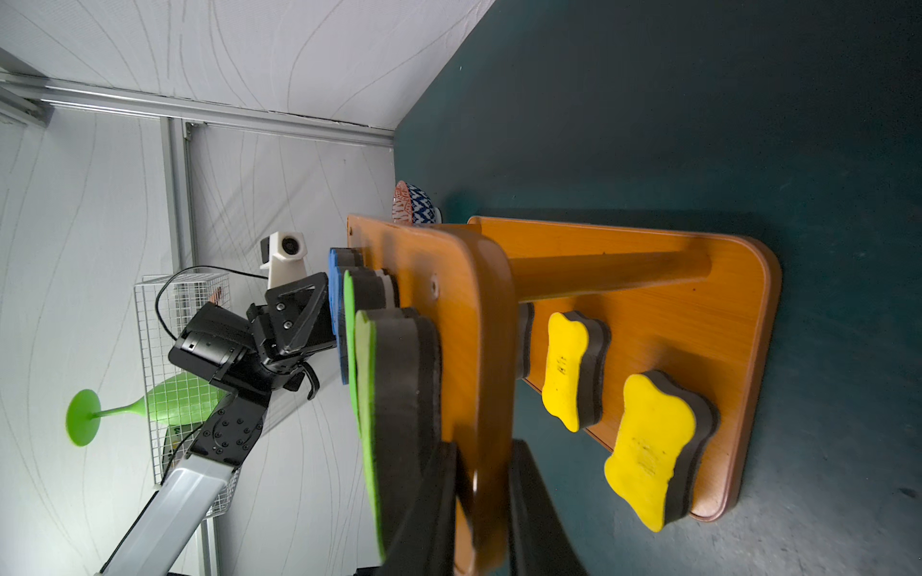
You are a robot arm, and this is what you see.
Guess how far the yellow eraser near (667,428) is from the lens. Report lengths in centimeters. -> Around 15.3cm
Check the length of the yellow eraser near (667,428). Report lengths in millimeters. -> Around 63mm
